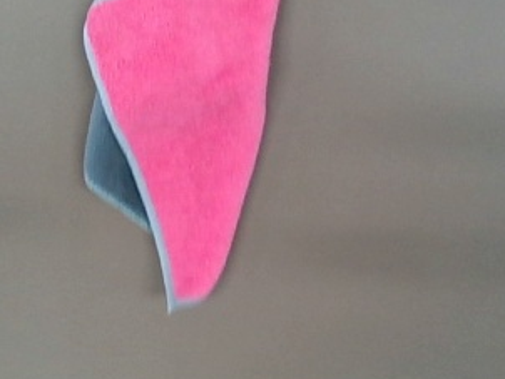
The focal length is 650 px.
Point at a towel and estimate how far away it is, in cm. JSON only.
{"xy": [178, 37], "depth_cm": 42.2}
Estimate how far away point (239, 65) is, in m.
0.43
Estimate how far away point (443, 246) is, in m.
0.48
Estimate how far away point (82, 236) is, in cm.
48.5
